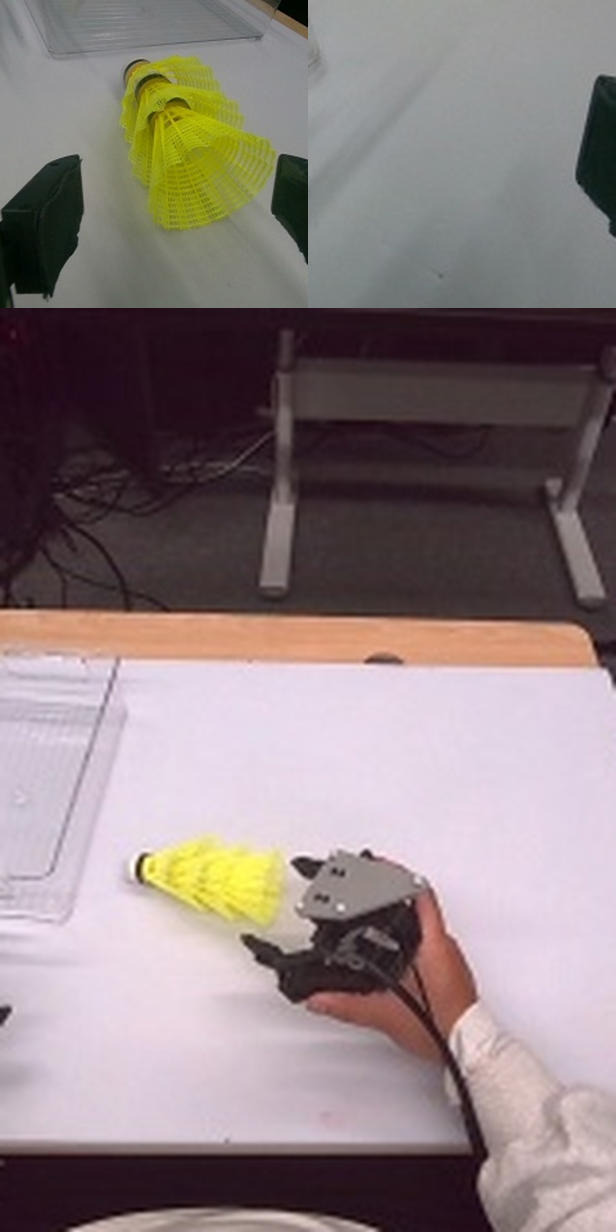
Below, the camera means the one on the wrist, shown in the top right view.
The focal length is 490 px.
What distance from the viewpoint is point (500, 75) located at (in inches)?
6.86

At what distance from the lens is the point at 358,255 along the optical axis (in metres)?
0.138

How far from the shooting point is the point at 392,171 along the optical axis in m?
0.153

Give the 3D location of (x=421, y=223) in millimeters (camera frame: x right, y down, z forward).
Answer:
(-12, 20, 143)

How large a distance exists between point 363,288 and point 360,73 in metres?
0.081

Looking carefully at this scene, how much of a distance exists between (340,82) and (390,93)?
0.020 metres

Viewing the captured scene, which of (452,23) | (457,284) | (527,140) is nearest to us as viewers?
(457,284)

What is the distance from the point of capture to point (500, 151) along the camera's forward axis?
157 mm

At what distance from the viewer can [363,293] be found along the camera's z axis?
13.2 centimetres

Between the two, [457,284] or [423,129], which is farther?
[423,129]

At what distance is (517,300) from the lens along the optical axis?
13.2 centimetres

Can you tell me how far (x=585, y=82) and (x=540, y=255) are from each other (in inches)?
2.50

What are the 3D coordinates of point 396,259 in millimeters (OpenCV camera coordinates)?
(-19, 29, 137)

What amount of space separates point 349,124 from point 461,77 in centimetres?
4.3

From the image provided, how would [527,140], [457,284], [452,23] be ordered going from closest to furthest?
1. [457,284]
2. [527,140]
3. [452,23]

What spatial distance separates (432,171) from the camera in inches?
6.01

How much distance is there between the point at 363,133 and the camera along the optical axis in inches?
6.34

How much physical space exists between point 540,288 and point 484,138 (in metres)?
0.049

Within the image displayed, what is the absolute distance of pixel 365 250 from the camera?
0.139 meters

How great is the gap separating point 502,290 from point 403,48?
0.095 metres

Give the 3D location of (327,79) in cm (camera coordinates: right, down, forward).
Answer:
(-5.0, -2.8, 17.5)

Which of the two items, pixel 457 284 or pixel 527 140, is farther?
pixel 527 140
